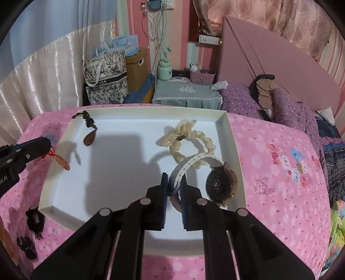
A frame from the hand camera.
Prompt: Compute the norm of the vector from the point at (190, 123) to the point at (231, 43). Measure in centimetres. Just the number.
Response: 84.2

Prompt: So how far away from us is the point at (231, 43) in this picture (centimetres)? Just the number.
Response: 64.6

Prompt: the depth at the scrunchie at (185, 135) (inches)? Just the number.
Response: 8.4

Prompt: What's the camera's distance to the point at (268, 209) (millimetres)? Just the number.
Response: 157

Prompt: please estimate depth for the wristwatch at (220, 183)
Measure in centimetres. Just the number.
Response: 11.7

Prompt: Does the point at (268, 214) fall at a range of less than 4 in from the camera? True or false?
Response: False

